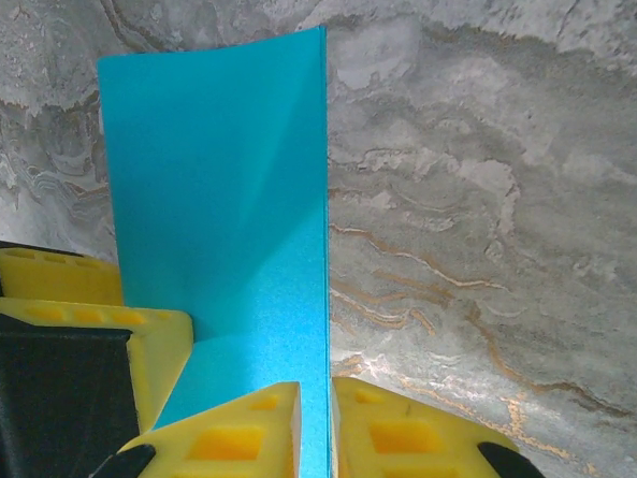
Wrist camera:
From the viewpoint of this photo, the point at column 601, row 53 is 8.2 cm away.
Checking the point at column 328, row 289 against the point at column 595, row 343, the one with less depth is the point at column 595, row 343.
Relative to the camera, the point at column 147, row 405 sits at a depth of 12.8 cm.
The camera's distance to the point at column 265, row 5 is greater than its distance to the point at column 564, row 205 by 3.7 cm.
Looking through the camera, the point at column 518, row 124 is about 9.2 cm away.
